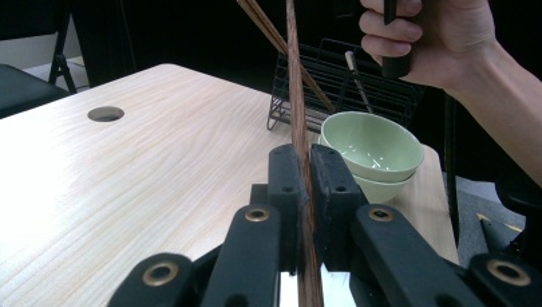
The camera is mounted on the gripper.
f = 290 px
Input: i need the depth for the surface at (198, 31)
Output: 1.28 m.
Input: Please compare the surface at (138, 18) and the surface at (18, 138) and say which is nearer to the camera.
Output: The surface at (18, 138).
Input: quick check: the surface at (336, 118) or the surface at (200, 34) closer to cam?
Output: The surface at (336, 118).
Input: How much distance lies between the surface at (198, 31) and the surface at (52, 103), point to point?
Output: 0.96 m.
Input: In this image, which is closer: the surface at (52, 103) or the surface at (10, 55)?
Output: The surface at (52, 103).
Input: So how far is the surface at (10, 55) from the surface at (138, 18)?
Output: 0.61 m.
